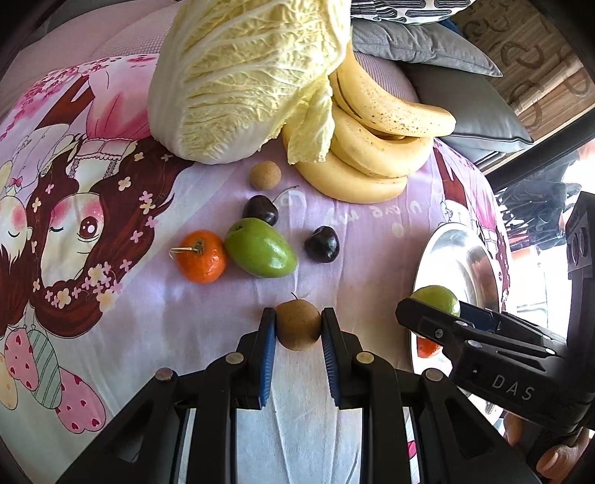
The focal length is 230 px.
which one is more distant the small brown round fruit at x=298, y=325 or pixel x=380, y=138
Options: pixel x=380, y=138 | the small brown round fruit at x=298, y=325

pixel x=380, y=138

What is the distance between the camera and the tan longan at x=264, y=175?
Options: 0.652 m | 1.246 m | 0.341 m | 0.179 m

0.179 m

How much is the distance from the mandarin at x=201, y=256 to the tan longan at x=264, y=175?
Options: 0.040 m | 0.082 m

0.082 m

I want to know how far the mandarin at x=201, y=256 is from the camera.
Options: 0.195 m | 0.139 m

0.139 m

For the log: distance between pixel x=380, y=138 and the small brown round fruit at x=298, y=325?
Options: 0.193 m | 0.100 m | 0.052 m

0.193 m

